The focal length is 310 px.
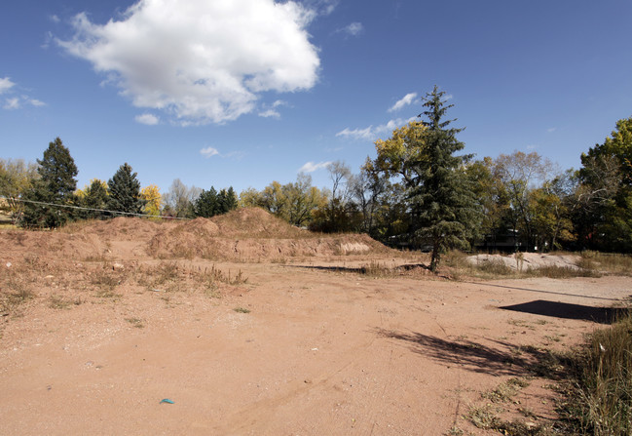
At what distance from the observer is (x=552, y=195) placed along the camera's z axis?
36750mm

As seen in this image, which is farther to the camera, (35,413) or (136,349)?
(136,349)

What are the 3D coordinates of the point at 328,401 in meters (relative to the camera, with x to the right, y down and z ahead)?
(0.17, 2.49, 4.27)

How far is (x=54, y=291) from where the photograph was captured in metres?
7.77

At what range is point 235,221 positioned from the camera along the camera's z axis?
112 ft

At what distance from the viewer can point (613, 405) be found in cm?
356

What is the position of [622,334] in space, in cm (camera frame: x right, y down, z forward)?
(537, 203, 549)

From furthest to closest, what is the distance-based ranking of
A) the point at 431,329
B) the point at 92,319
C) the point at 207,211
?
the point at 207,211, the point at 431,329, the point at 92,319

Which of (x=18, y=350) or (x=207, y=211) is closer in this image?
(x=18, y=350)

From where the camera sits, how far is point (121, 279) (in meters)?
9.46

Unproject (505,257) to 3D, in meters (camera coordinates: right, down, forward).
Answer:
(13.64, 2.80, 22.53)

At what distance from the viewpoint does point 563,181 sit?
42719 mm

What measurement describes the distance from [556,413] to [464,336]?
10.8ft

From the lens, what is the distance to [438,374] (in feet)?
17.1

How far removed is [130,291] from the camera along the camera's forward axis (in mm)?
8664

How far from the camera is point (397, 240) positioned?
53719 millimetres

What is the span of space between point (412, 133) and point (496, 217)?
1566 centimetres

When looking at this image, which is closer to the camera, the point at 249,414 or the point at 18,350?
the point at 249,414

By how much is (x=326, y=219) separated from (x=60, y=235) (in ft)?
145

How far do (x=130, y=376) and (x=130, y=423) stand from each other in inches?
50.3

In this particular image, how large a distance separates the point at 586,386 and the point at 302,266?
1652 centimetres

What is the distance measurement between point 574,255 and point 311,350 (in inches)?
1183

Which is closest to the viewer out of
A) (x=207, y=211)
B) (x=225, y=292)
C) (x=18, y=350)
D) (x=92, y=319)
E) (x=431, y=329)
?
(x=18, y=350)
